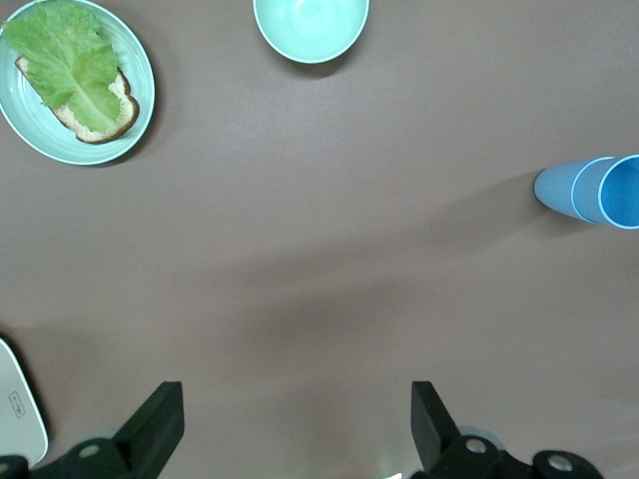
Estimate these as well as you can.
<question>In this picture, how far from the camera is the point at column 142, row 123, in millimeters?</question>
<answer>503</answer>
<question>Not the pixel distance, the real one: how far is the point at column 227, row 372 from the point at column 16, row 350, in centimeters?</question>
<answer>31.6</answer>
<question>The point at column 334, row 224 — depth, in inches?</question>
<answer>21.7</answer>
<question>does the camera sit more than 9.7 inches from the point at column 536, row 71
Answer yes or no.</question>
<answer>Yes</answer>
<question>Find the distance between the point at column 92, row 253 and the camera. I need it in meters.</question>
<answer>0.551</answer>
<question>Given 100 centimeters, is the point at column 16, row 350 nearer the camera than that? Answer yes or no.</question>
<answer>Yes</answer>
